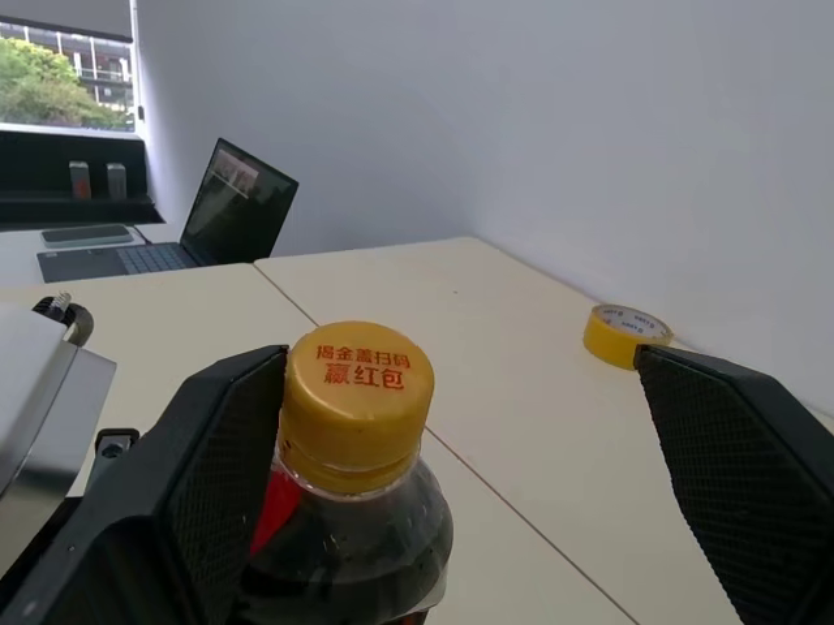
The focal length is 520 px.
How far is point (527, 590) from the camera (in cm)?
29.3
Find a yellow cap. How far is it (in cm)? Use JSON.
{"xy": [360, 383], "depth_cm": 9.0}
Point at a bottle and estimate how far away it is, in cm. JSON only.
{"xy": [352, 546], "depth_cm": 9.7}
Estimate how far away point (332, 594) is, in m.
0.097
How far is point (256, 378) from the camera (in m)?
0.081
